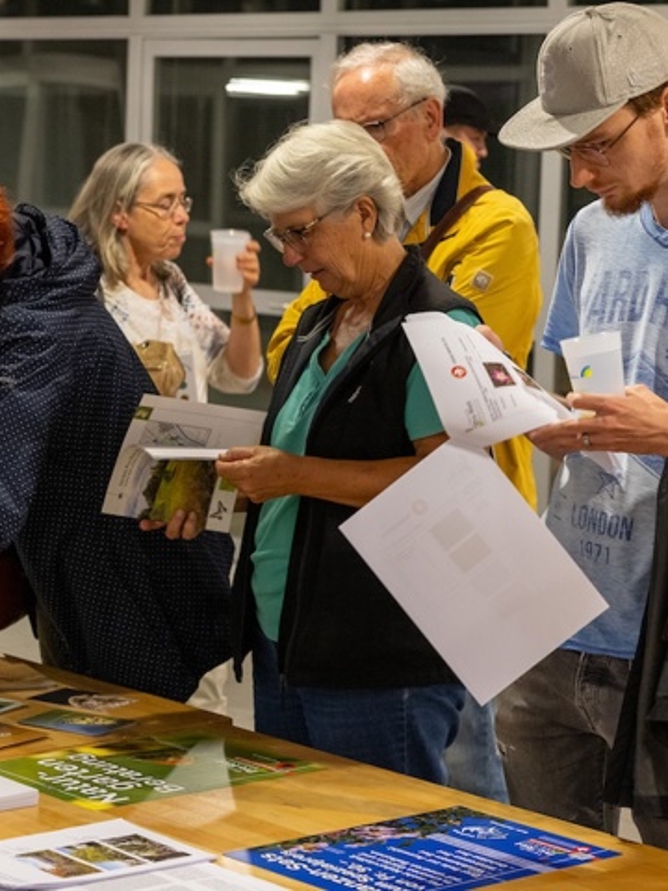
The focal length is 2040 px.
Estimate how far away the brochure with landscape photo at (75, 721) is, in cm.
322.9
